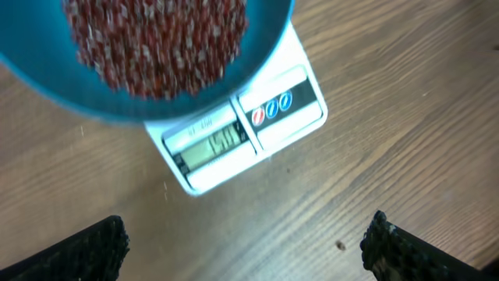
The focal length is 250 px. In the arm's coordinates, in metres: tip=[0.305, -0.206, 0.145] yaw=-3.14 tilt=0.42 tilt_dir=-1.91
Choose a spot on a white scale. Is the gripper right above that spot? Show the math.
White scale: pixel (212, 144)
Going straight down, the gripper lands at: (227, 169)
Error right in the picture ≈ -0.014 m
Error up in the picture ≈ 0.023 m
Picture right, in the arm's axes = (cos(yaw), sin(yaw)) = (cos(-3.14), sin(-3.14)) = (-1.000, -0.002)
Picture up, in the arm's axes = (-sin(yaw), cos(yaw)) = (0.002, -1.000)
Move = error right * picture right + error up * picture up = -0.014 * (-1.000, -0.002) + 0.023 * (0.002, -1.000) = (0.014, -0.023) m
New position = tip + move = (0.305, -0.206) + (0.014, -0.023) = (0.319, -0.229) m
Length of the move = sqrt(0.014^2 + (-0.023)^2) = 0.027 m
Lined up (within 0.02 m)? 0.027 >= 0.02, so no
